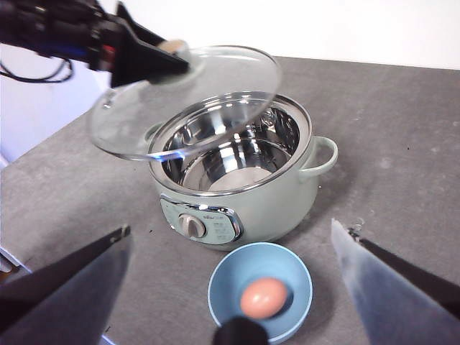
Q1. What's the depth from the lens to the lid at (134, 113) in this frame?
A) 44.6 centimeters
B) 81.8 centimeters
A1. A)

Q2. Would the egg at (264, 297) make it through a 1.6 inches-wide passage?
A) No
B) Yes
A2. A)

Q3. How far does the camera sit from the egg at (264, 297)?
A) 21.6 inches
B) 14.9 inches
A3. B)

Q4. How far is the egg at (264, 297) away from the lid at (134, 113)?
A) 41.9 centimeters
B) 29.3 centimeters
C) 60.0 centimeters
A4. B)

